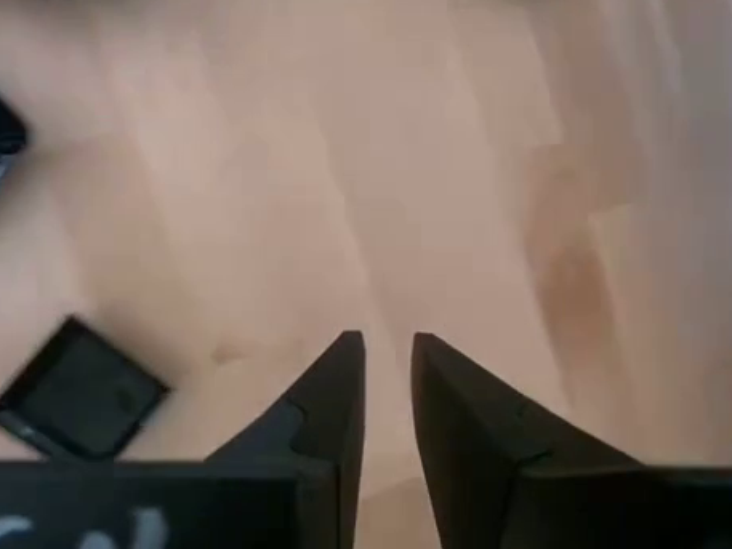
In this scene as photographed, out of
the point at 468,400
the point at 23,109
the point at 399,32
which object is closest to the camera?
the point at 468,400

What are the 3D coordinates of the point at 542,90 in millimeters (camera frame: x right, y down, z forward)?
(105, -110, 316)

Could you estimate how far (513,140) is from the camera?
313 millimetres

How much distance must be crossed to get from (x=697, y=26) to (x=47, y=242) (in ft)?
1.333

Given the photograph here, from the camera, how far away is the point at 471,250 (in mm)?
309

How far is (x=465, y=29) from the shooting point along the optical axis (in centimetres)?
30.2

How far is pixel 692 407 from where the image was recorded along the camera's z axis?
0.349m

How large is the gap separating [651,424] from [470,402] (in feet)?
1.063

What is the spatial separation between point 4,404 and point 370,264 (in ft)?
0.642

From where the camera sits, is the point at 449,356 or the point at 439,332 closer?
the point at 449,356

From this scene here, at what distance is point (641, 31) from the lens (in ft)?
1.086

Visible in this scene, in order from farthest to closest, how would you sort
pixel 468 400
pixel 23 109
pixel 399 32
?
pixel 399 32
pixel 23 109
pixel 468 400

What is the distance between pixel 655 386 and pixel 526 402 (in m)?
0.319

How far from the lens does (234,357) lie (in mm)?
274

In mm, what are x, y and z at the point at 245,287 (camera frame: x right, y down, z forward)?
(-64, 7, 275)

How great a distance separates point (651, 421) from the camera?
34.2 cm

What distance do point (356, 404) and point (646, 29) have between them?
35.5 cm

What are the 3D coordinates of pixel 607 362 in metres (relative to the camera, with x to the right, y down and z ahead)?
(0.152, 0.056, 0.333)

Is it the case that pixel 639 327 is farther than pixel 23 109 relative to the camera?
Yes

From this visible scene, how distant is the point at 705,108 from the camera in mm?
344

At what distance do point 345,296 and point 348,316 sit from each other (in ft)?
0.036

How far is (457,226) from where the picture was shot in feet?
1.003

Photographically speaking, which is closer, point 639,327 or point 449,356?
point 449,356
